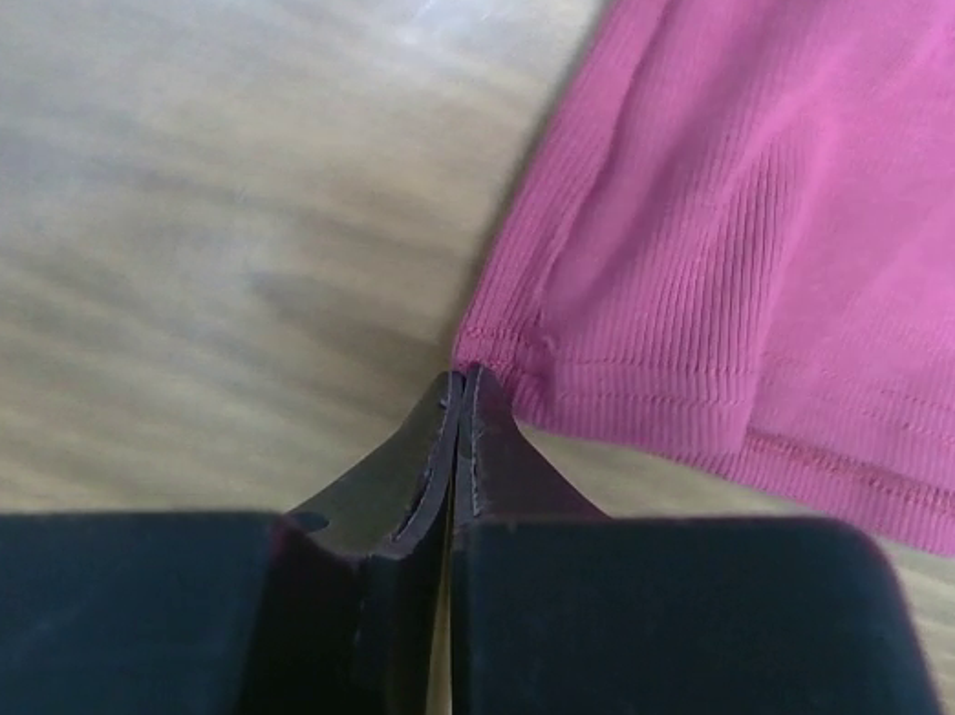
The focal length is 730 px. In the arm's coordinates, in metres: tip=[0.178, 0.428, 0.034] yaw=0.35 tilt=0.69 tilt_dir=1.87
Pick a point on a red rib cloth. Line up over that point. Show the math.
Red rib cloth: at (778, 271)
Where the gripper would land: (466, 380)
Error right in the image: about 0.066 m
Error up in the image: about 0.023 m
Image right, in the arm's axes = (cos(yaw), sin(yaw)) = (cos(0.35), sin(0.35)) = (0.939, 0.343)
Image up, in the arm's axes = (-sin(yaw), cos(yaw)) = (-0.343, 0.939)
Move = error right * image right + error up * image up = 0.066 * (0.939, 0.343) + 0.023 * (-0.343, 0.939) = (0.054, 0.044) m
New position = tip + move = (0.178, 0.428) + (0.054, 0.044) = (0.232, 0.472) m
Length of the move = sqrt(0.054^2 + 0.044^2) = 0.070 m
Lined up before moving (within 0.02 m)? 0.070 >= 0.02, so no
